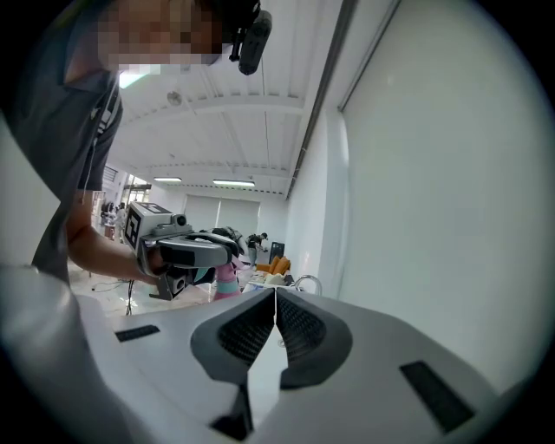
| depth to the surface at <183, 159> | 2.75 m |
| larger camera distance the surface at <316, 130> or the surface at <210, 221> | the surface at <210, 221> |
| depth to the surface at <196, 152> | 2.51 m |
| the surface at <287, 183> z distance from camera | 3.45 m |
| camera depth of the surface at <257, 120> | 1.69 m |
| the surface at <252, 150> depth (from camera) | 2.45 m |
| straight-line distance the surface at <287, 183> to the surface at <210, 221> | 2.89 m |
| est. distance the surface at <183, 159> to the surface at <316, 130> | 3.26 m |
